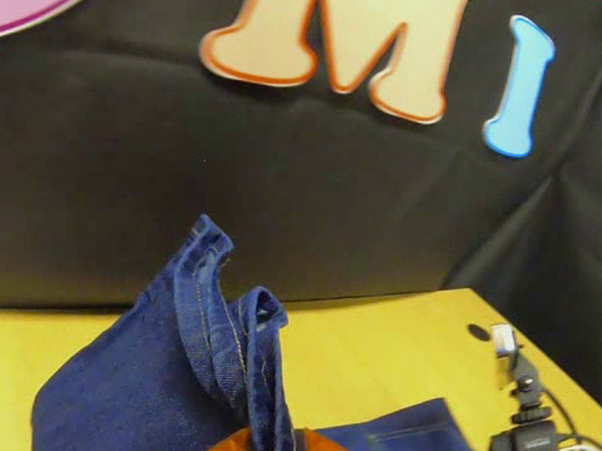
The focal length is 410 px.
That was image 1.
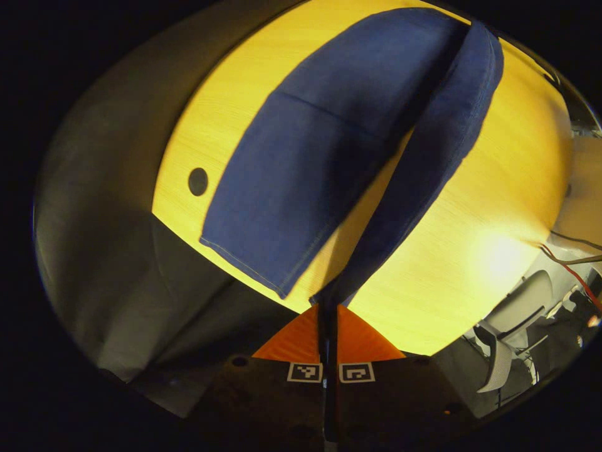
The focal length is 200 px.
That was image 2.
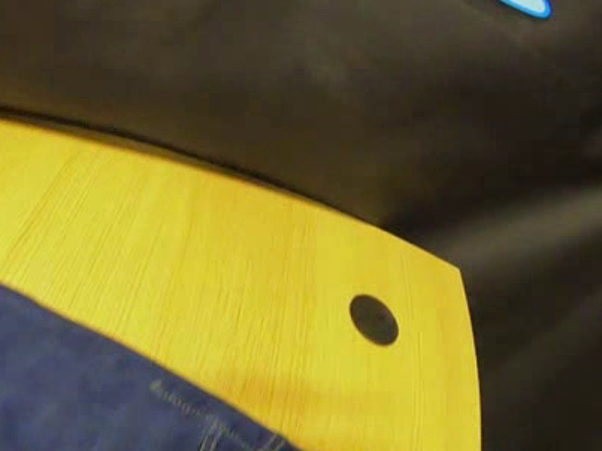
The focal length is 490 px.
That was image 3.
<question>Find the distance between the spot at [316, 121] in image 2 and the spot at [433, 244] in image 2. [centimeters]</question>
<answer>~24.5 cm</answer>
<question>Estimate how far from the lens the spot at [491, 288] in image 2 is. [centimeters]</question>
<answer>~21.4 cm</answer>
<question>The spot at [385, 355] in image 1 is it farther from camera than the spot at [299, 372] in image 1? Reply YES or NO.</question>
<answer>YES</answer>
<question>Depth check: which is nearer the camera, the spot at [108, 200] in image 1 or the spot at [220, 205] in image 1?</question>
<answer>The spot at [108, 200] in image 1</answer>
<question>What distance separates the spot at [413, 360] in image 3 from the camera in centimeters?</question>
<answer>~39.6 cm</answer>
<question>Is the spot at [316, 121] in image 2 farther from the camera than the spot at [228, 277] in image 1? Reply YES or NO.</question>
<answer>NO</answer>
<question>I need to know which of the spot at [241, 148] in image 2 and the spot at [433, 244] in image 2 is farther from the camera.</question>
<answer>The spot at [241, 148] in image 2</answer>
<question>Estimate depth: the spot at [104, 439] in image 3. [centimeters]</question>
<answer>~22.2 cm</answer>
